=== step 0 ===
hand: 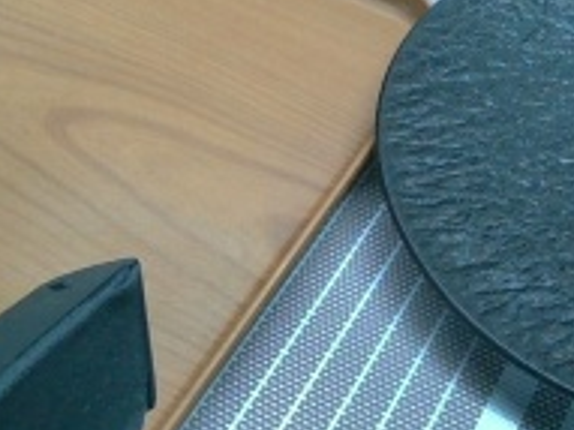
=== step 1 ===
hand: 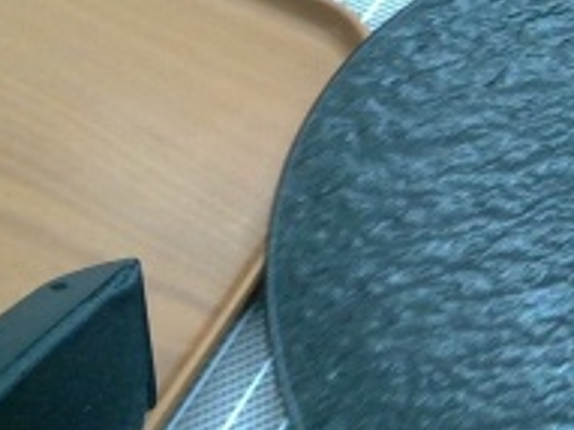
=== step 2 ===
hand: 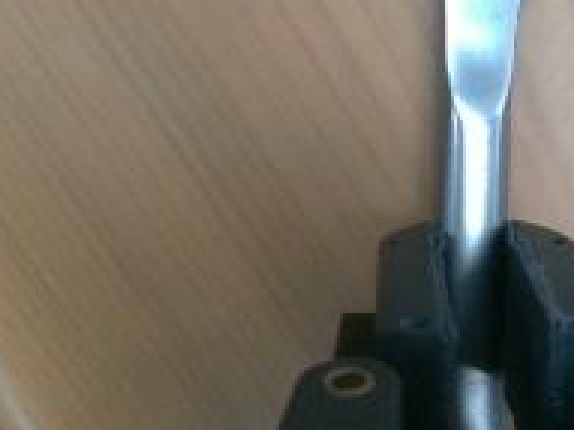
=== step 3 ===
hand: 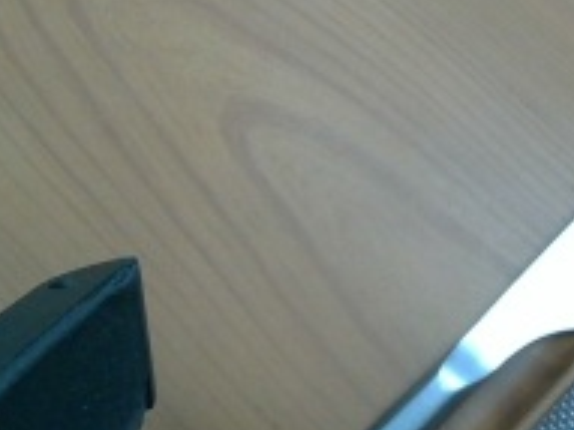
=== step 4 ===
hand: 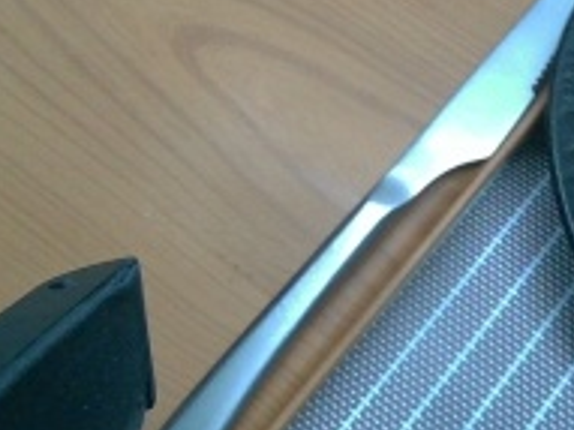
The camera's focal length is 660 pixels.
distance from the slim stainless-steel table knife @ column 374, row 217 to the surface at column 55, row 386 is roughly 12.5 centimeters
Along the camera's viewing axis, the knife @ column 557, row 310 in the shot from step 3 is 15.0 centimeters out.
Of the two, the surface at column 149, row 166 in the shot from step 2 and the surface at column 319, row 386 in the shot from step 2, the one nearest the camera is the surface at column 319, row 386 in the shot from step 2.
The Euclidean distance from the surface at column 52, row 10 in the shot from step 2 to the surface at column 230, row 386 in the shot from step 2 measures 7.8 centimeters.
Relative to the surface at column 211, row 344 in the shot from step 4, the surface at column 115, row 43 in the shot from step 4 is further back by 5.3 centimeters.
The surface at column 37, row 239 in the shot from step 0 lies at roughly 24.0 centimeters from the camera.
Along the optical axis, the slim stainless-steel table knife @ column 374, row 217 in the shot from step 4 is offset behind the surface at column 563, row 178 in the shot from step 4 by 2.6 centimeters.
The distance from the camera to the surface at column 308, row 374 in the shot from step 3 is 16.3 centimeters.
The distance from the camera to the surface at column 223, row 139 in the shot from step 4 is 21.4 centimeters.
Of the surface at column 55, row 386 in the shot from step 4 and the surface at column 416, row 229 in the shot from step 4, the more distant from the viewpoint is the surface at column 416, row 229 in the shot from step 4.
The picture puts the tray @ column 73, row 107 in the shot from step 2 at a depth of 13.3 centimeters.
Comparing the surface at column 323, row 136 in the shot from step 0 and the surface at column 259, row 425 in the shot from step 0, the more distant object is the surface at column 323, row 136 in the shot from step 0.
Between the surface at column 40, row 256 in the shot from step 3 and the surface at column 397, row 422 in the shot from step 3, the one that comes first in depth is the surface at column 397, row 422 in the shot from step 3.
